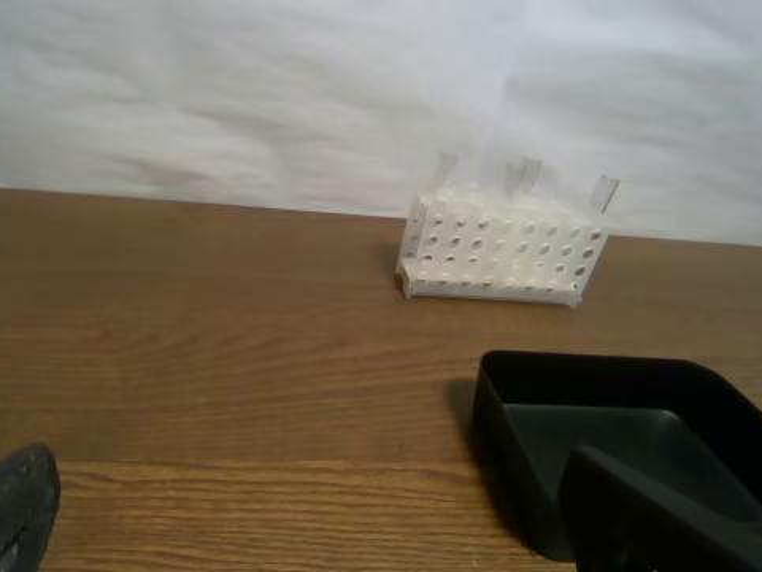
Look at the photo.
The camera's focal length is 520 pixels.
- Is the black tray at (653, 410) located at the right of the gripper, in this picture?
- Yes.
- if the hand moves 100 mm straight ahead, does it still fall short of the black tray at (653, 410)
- Yes.
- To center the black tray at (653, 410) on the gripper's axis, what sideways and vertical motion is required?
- Right: 253 mm, then down: 177 mm.
